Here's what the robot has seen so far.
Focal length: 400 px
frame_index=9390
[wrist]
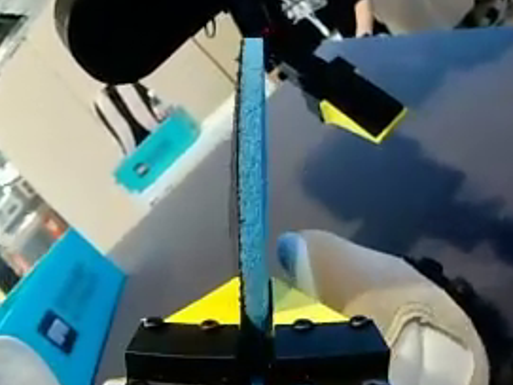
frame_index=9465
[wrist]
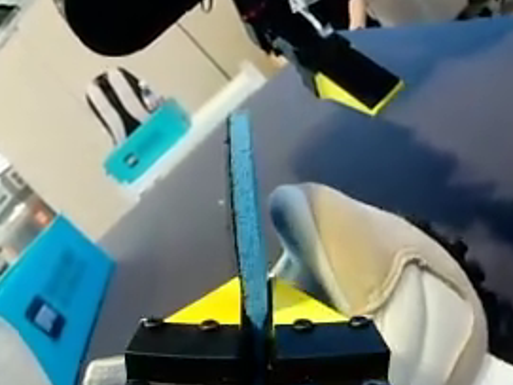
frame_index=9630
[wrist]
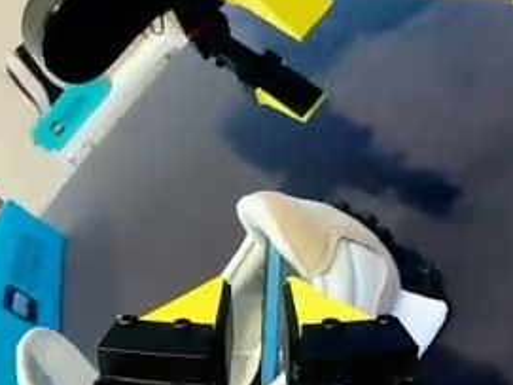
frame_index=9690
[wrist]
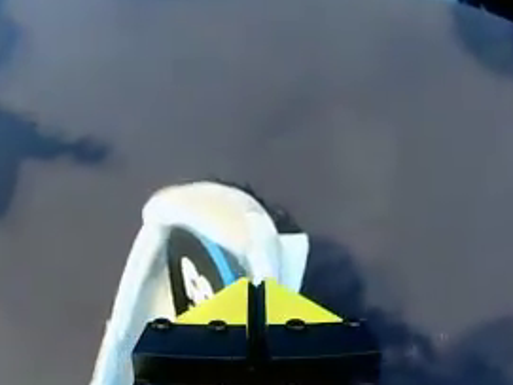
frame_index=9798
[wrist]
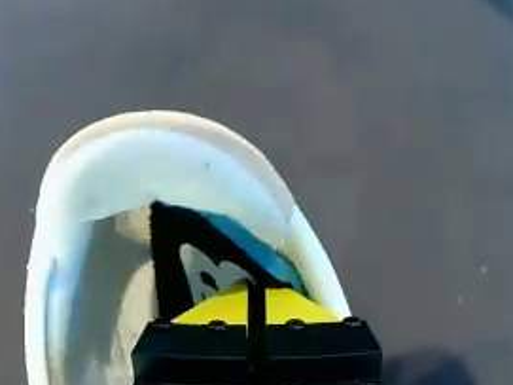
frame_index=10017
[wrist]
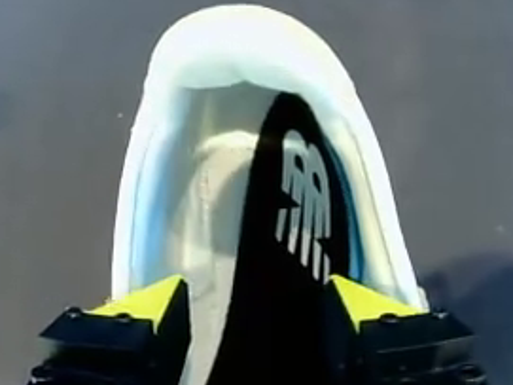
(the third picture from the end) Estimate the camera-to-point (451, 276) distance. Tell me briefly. Measured from the camera, point (451, 276) is 25.2cm away.
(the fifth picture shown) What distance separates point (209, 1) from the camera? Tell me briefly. From where the picture was taken, point (209, 1) is about 21.6cm away.
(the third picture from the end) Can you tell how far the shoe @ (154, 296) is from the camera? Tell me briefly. Along the camera's viewing axis, the shoe @ (154, 296) is 21.5cm out.
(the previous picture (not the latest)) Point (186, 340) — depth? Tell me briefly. The z-distance from the camera to point (186, 340) is 8.6cm.
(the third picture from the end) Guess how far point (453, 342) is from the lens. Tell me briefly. Point (453, 342) lies at roughly 24.0cm from the camera.
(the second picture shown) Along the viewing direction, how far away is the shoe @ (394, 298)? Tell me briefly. The camera is separated from the shoe @ (394, 298) by 10.8cm.
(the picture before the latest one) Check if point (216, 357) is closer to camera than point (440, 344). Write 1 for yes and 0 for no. 1
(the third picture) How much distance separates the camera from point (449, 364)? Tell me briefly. The estimated depth of point (449, 364) from the camera is 18.5cm.
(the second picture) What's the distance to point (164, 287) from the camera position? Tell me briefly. Looking through the camera, point (164, 287) is about 47.3cm away.
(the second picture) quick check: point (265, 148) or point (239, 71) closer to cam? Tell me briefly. Comparing point (265, 148) with point (239, 71), the nearer to the camera is point (265, 148).
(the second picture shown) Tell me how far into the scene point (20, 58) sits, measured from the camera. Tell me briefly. Point (20, 58) appears at a camera distance of 207.7cm.
